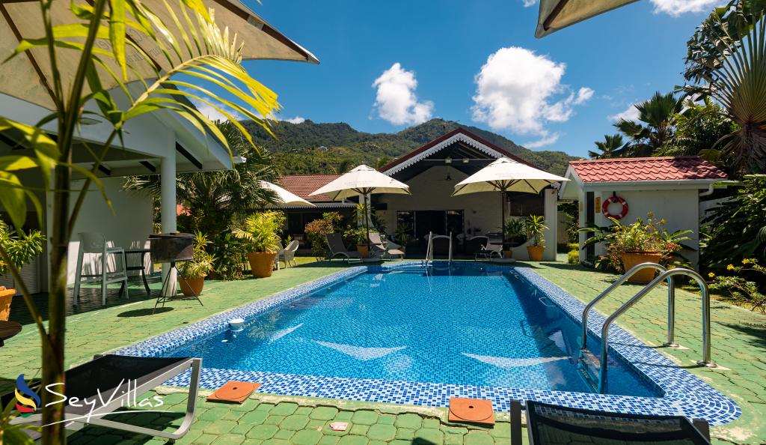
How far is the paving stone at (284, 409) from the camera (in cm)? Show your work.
Edges: (273, 405), (297, 408)
Real size: about 19.7 cm
Size in the image = sqrt((297 - 273)^2 + (408 - 405)^2) = 24 px
Focal length: about 380 px
Distance = focal length * real size / size in the image = 380 * 19.7 / 24 = 311.9 cm
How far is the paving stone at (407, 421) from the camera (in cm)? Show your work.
Edges: (396, 419), (422, 422)
Real size: about 19.5 cm
Size in the image = sqrt((422 - 396)^2 + (422 - 419)^2) = 26 px
Distance = focal length * real size / size in the image = 380 * 19.5 / 26 = 285.0 cm
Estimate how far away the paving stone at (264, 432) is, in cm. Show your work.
Edges: (248, 431), (276, 432)
Real size: about 20.1 cm
Size in the image = sqrt((276 - 248)^2 + (432 - 431)^2) = 28 px
Distance = focal length * real size / size in the image = 380 * 20.1 / 28 = 272.8 cm
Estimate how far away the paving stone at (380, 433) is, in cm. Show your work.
Edges: (368, 431), (395, 434)
Real size: about 19.7 cm
Size in the image = sqrt((395 - 368)^2 + (434 - 431)^2) = 27 px
Distance = focal length * real size / size in the image = 380 * 19.7 / 27 = 277.3 cm
